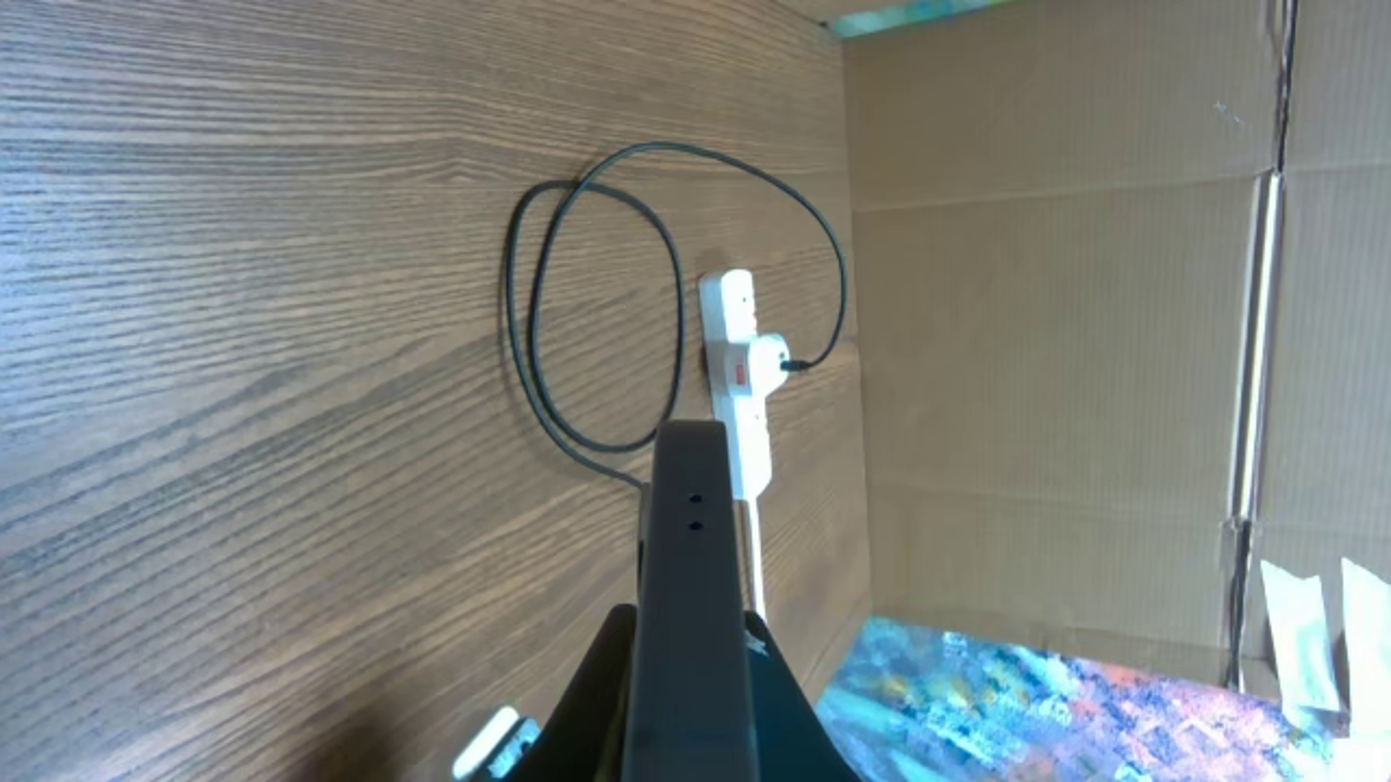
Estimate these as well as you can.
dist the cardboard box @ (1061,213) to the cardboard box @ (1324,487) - 40 centimetres
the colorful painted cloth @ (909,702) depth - 107 centimetres
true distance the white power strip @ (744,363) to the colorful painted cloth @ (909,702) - 75 centimetres
